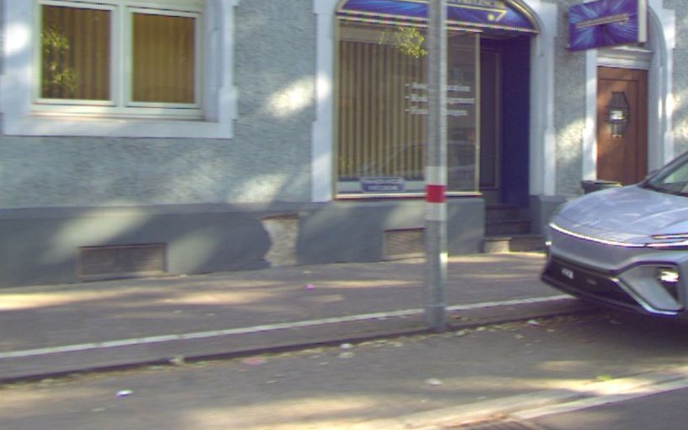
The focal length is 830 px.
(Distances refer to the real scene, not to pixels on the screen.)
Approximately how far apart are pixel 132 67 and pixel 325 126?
225 cm

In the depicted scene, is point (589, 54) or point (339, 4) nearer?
point (339, 4)

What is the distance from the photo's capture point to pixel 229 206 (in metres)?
9.23

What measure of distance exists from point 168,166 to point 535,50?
5154 millimetres

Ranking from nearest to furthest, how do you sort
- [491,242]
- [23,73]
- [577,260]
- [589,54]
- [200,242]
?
[577,260] < [23,73] < [200,242] < [491,242] < [589,54]

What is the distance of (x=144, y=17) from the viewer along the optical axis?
950 cm

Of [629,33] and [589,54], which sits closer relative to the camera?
[629,33]

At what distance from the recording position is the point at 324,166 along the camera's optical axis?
975 centimetres

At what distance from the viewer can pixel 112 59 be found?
888 centimetres

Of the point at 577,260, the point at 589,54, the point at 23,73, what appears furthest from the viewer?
the point at 589,54

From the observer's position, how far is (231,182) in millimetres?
9284

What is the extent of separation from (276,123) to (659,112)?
240 inches

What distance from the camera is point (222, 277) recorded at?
8.84 meters

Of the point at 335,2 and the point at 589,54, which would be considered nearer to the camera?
the point at 335,2

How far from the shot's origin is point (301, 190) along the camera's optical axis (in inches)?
380

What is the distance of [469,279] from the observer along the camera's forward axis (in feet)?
28.0

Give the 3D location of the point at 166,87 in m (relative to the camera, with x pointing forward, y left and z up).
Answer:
(9.70, 2.02, 1.43)

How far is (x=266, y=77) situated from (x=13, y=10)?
2607 millimetres

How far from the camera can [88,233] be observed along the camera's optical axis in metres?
8.63

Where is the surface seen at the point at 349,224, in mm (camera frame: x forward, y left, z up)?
(9859, -79, -95)

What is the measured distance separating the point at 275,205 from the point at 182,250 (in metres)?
1.11

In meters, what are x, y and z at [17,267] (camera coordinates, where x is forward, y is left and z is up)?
(8.39, 3.11, -0.46)

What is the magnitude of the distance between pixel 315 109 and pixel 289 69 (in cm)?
54
